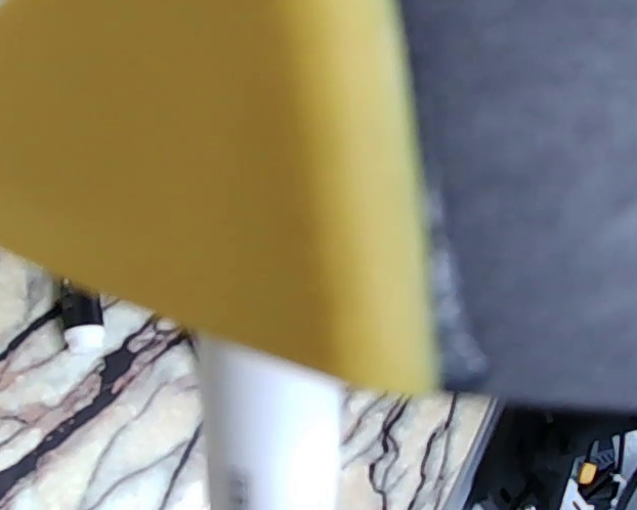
How much distance separates the camera from the surface at <150, 365>? 25.8 cm.
How far from the camera would you say the surface at <451, 417> is? 35.7 cm.
Looking at this photo, what's the depth of the surface at <306, 456>? 6.7 cm.
How far does the surface at <361, 436> lie from the point of view of this shot? 31.2 cm.
